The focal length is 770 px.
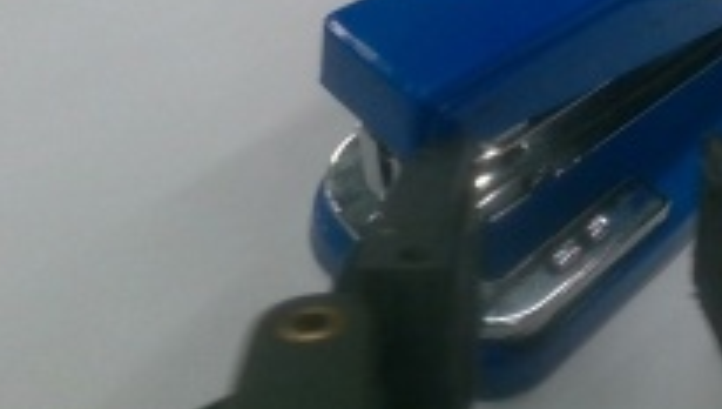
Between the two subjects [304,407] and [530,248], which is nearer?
[304,407]

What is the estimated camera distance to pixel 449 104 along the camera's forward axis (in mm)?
82

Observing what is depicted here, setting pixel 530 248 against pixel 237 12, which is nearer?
pixel 530 248

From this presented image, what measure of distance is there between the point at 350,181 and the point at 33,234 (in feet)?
0.223

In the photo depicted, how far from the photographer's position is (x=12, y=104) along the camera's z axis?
19.1 cm

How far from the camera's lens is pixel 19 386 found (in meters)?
0.147

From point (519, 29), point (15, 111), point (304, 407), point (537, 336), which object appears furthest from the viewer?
point (15, 111)

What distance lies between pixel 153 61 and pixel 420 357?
0.140 meters

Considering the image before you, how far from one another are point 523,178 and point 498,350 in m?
0.029

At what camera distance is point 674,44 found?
127 millimetres

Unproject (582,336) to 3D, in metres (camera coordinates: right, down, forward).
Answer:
(0.040, 0.024, 0.134)

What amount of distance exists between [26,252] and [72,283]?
1.3 cm

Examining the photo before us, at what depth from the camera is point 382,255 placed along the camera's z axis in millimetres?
75

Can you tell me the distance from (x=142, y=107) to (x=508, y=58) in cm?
11.7

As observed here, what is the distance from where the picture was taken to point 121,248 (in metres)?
0.162

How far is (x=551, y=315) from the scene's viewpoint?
4.99 inches

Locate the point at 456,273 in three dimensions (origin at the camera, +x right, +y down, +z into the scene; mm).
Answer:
(10, 7, 76)

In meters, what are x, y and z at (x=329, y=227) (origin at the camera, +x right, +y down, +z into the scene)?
(-0.005, 0.004, 0.147)

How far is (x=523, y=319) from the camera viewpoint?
0.125 m

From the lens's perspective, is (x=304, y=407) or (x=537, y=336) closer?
(x=304, y=407)

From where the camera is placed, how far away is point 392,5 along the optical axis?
107 mm

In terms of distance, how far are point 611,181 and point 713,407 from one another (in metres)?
0.043

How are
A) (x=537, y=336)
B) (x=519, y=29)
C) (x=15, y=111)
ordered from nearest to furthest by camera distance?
(x=519, y=29) → (x=537, y=336) → (x=15, y=111)
